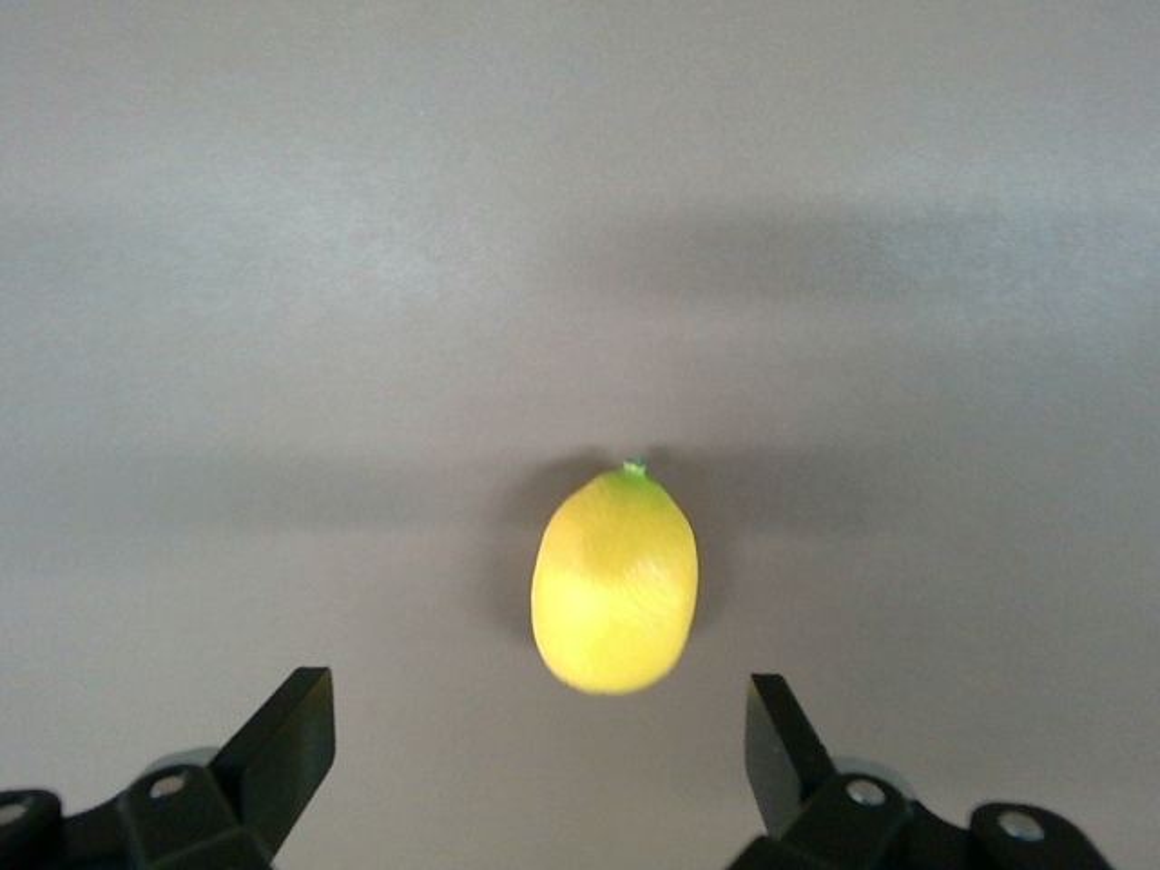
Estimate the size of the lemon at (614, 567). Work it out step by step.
Actual size ≈ 8.3 cm
Edges: (614, 472), (614, 693)
Size in the image = 693 - 472 = 221 px
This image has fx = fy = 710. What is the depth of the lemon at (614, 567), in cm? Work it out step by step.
Depth = focal length × actual size / size in the image = 710 × 8.3 / 221 = 26.7 cm
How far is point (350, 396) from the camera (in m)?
0.288
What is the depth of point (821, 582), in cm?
30.7
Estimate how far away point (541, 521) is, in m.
0.301
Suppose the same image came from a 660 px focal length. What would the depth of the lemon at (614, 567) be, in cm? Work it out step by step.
Depth = focal length × actual size / size in the image = 660 × 8.3 / 221 = 24.8 cm
